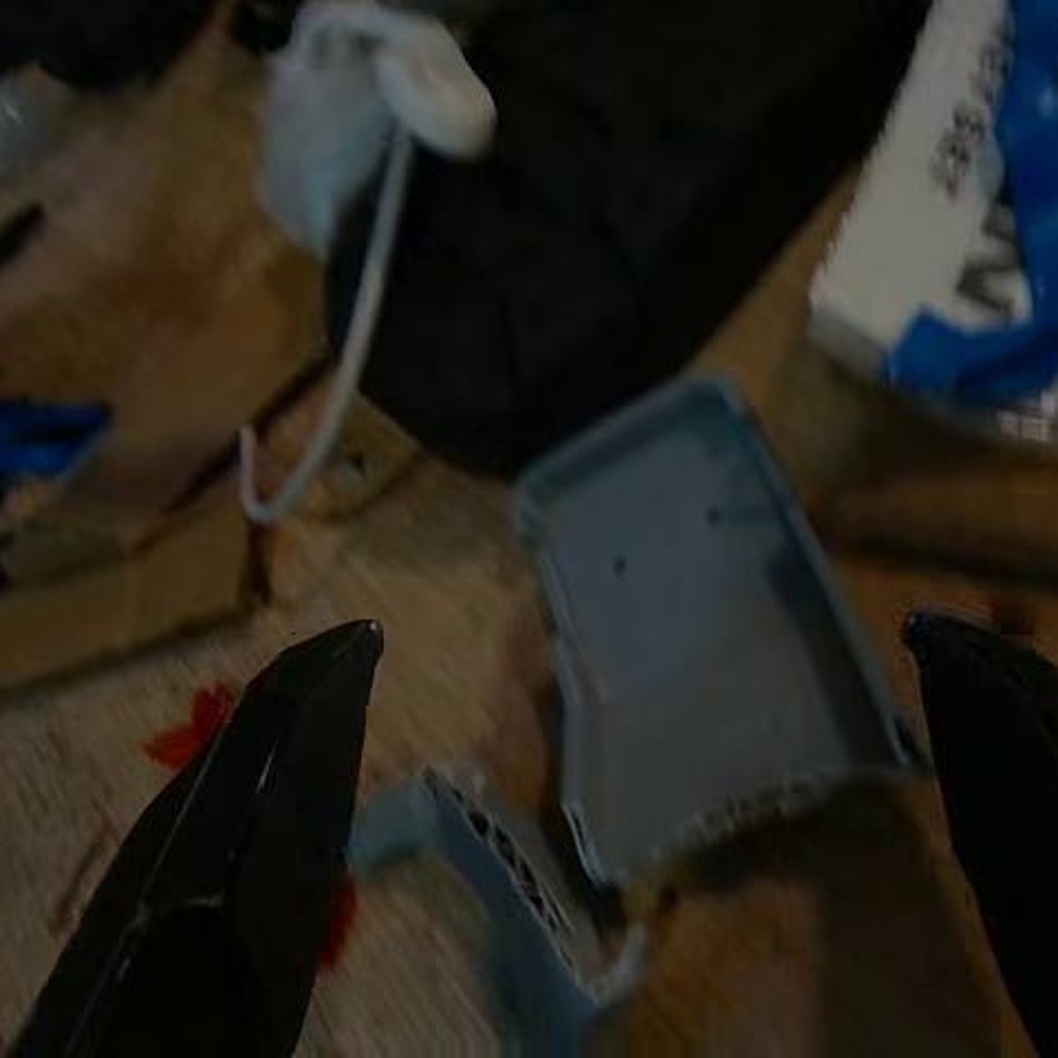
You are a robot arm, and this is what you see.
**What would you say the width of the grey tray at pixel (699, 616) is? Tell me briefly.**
Around 4.8 centimeters across.

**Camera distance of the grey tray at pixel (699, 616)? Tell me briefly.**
That's 14.5 centimeters.

